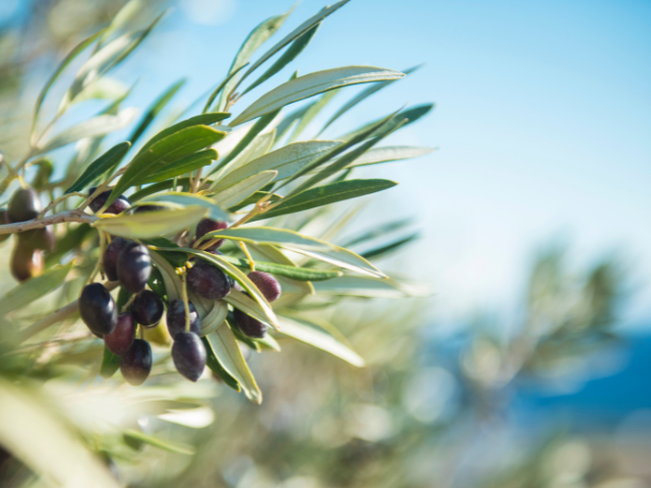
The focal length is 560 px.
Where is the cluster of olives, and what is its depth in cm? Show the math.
Location: (153, 307)
Edges: (83, 291), (264, 325)
Apparent size = sqrt((264 - 83)^2 + (325 - 291)^2) = 184 px
True size ≈ 6.7 cm
Distance = focal length * true size / apparent size = 560 * 6.7 / 184 = 20.4 cm
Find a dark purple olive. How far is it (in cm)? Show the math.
Location: (98, 309)
Edges: (90, 285), (106, 333)
Apparent size = sqrt((106 - 90)^2 + (333 - 285)^2) = 51 px
True size ≈ 1.8 cm
Distance = focal length * true size / apparent size = 560 * 1.8 / 51 = 19.8 cm
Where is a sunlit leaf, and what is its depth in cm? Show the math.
Location: (314, 88)
Edges: (231, 123), (400, 72)
Apparent size = sqrt((400 - 231)^2 + (123 - 72)^2) = 177 px
True size ≈ 7.1 cm
Distance = focal length * true size / apparent size = 560 * 7.1 / 177 = 22.5 cm
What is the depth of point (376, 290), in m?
0.29
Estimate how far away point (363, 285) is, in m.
0.29
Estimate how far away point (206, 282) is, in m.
0.20
